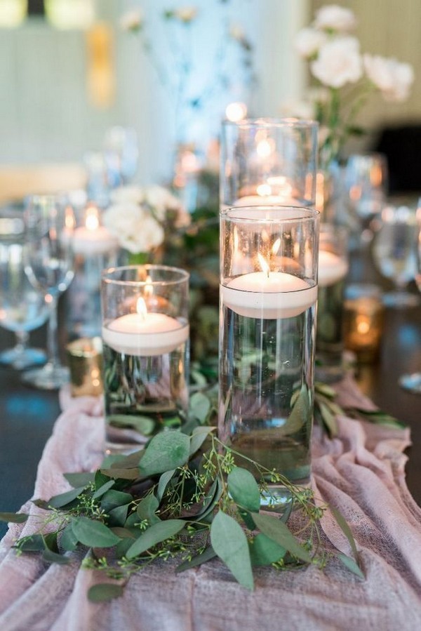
Operator: check: width of the short glass cylinder vase located at (x=269, y=341) < 40 mm? Yes or no?
Robot: no
Operator: How long is the short glass cylinder vase located at (x=269, y=341) in actual size? Answer in a sentence.
Robot: Tip to tip, the short glass cylinder vase located at (x=269, y=341) measures about 243 mm.
Operator: Before I go further, how long is the wine glass located at (x=49, y=274)? Answer in a sentence.
Robot: In real life, the wine glass located at (x=49, y=274) is about 207 mm long.
Operator: The gold votive holder located at (x=363, y=321): how long? Answer in a sentence.
Robot: Taking its longest dimension, the gold votive holder located at (x=363, y=321) measures about 92 mm.
Operator: Ignore everything else; how wide is the white flower bouquet located at (x=144, y=219)? Answer in a sentence.
Robot: The white flower bouquet located at (x=144, y=219) has a width of 84 mm.
Operator: Let me know the depth of the white flower bouquet located at (x=144, y=219). Answer in a sentence.
Robot: The depth of the white flower bouquet located at (x=144, y=219) is 1273 mm.
Operator: Estimate how far the short glass cylinder vase located at (x=269, y=341) lies from the gold votive holder located at (x=363, y=321) in the physical scene. Reply in plain English.
Robot: Straight-line distance, the gold votive holder located at (x=363, y=321) to the short glass cylinder vase located at (x=269, y=341): 463 mm.
Operator: how long the white floating candle located at (x=269, y=295) is? Answer in a sentence.
Robot: From one end to the other, the white floating candle located at (x=269, y=295) is roughly 76 mm.
